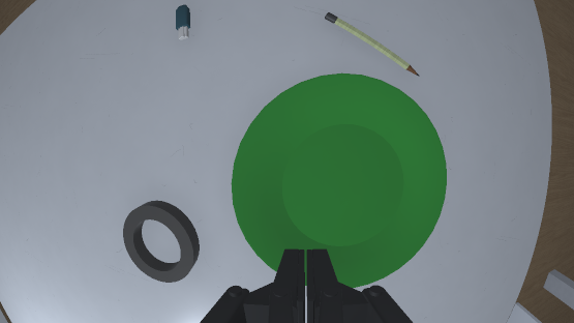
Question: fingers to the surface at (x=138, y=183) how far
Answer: 0.284 meters in a straight line.

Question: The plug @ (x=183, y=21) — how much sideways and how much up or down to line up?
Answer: Adjust 0.150 meters to the left and 0.214 meters up.

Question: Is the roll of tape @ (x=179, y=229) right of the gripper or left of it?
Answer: Hmm, left.

